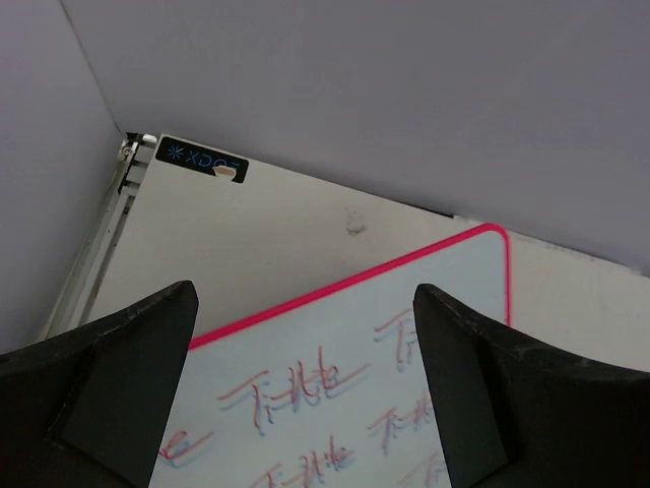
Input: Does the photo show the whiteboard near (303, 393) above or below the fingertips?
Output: below
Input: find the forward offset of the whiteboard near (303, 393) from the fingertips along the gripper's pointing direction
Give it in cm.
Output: 2.1 centimeters
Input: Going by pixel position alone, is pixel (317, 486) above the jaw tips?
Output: no
